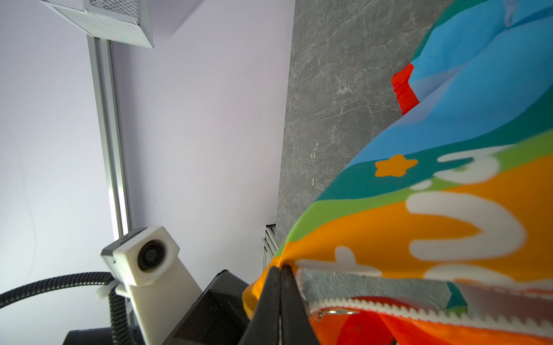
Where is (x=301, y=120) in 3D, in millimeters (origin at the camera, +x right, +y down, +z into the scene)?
(47, -93, 413)

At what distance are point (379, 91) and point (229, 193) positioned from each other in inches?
17.66

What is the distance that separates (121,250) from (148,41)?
364mm

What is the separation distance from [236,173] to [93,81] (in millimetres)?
350

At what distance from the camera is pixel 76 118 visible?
40.0 cm

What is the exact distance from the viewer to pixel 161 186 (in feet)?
1.610

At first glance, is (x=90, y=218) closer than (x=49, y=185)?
No

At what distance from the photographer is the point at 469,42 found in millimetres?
143

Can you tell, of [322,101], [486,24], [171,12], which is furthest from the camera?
[171,12]

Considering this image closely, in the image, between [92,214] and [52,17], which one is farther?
[92,214]

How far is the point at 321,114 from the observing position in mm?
343

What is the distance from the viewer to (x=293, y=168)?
45.1 cm

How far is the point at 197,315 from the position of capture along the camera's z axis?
0.155m

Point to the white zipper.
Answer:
(376, 305)

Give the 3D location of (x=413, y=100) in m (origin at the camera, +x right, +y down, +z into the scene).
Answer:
(0.125, -0.058, 0.180)

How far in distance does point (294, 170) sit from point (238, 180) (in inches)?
7.51

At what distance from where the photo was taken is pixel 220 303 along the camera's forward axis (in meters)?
0.169

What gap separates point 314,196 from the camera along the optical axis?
0.371 metres
